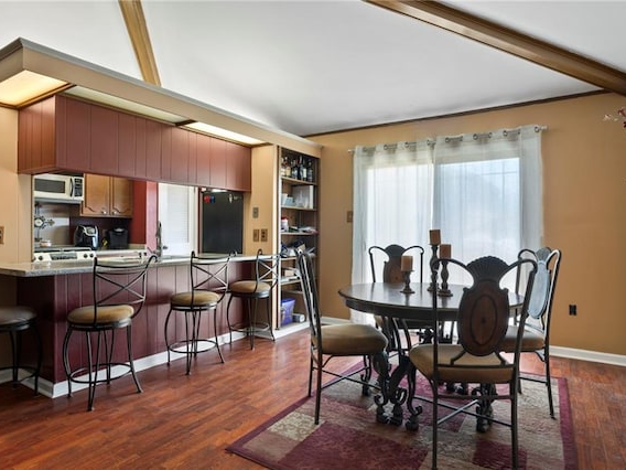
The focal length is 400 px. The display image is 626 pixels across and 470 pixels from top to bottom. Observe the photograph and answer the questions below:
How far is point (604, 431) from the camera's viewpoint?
2.37 metres

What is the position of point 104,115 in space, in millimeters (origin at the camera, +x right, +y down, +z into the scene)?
(-1668, -955, 3137)

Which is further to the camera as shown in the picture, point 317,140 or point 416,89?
point 317,140

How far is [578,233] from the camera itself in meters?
3.81

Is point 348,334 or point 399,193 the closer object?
point 348,334

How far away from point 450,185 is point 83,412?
383 cm

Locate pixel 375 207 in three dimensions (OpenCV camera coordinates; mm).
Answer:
(746, -325, 4799)

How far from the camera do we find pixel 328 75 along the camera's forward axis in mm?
4153

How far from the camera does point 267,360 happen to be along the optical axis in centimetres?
361

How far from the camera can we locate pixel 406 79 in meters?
4.02

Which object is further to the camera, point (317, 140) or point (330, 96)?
point (317, 140)

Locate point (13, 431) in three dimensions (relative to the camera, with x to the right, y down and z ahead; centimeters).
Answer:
(-172, 113, 224)

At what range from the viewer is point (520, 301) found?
2.38 m

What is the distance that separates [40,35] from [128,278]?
2.42 m

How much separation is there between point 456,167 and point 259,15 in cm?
247

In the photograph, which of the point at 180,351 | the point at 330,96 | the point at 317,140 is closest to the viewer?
the point at 180,351

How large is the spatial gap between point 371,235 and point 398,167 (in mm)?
861

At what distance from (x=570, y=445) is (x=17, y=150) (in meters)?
4.24

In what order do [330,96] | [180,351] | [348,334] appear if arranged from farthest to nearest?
[330,96], [180,351], [348,334]

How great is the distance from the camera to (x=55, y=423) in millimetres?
2360

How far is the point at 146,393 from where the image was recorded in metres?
2.83

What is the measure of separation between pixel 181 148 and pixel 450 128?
9.43 feet

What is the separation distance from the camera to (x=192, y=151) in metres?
3.92
